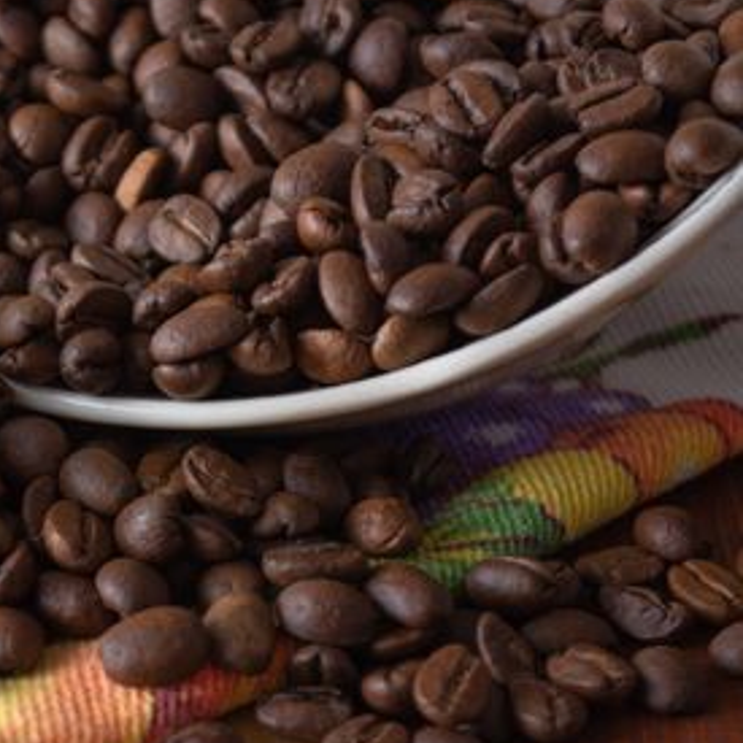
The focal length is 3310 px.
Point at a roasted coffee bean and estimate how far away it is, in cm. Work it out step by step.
Pixel: (520, 584)
Edges: (463, 584), (579, 584)
Span in the image = 579 - 463 = 116 px
Physical span ≈ 1.1 cm
Distance = focal length × physical span / span in the image = 3310 × 1.1 / 116 = 31.4 cm
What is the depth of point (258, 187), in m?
0.329
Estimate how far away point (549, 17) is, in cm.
33.8
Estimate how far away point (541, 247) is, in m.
0.318
